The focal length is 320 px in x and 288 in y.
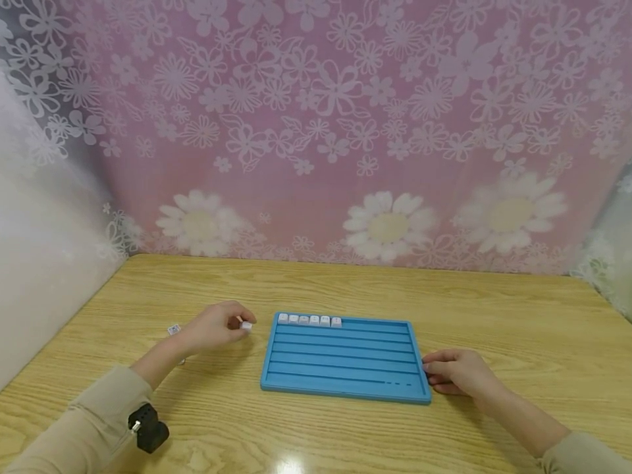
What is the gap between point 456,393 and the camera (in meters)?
0.450

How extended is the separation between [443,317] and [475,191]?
10.35 inches

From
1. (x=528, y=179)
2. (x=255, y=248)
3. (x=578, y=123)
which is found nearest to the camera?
(x=578, y=123)

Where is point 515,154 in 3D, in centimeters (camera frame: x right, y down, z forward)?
(33.3, -15.3, 55.3)

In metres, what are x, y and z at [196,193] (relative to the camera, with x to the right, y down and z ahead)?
(-0.239, -0.096, 0.618)

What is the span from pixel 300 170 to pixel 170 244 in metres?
0.365

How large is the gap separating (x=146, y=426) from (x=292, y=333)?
247 mm

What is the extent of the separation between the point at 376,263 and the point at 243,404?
16.22 inches

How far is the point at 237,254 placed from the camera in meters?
0.716

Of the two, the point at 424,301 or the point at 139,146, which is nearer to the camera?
the point at 139,146

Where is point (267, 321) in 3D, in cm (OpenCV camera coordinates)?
(-8.5, 16.5, 55.1)

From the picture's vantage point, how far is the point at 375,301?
0.614 meters

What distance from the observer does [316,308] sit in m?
0.589

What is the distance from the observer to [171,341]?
1.288 feet

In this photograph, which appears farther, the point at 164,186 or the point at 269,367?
the point at 164,186

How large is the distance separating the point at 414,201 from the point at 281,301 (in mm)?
328

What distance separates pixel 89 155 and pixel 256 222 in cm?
33.1

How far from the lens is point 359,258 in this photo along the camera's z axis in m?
0.700

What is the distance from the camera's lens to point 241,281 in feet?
2.149

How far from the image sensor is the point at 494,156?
0.558 m

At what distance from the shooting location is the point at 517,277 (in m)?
0.698

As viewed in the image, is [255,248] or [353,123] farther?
[255,248]

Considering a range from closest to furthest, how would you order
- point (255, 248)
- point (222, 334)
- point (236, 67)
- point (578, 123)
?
point (222, 334) < point (236, 67) < point (578, 123) < point (255, 248)
